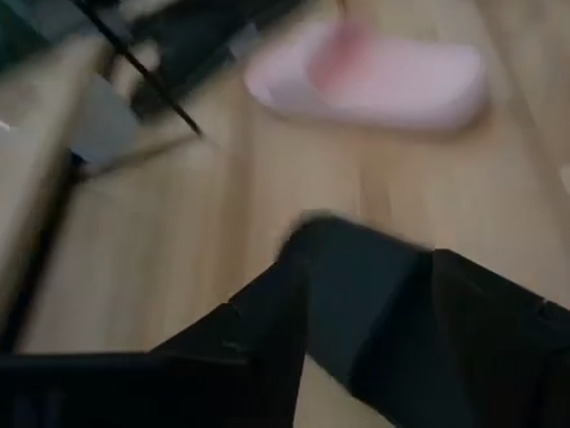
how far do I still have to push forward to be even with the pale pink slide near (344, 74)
30.9 cm
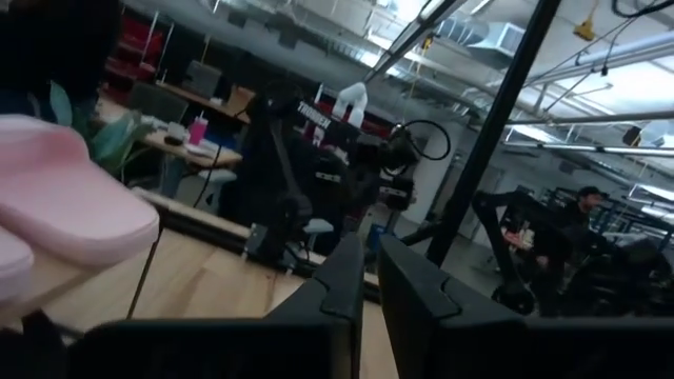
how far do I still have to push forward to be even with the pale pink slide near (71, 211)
17.0 cm
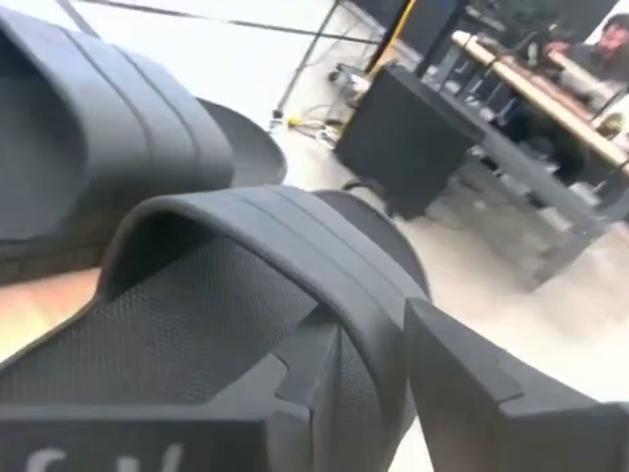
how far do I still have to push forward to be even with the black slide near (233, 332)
3.7 cm
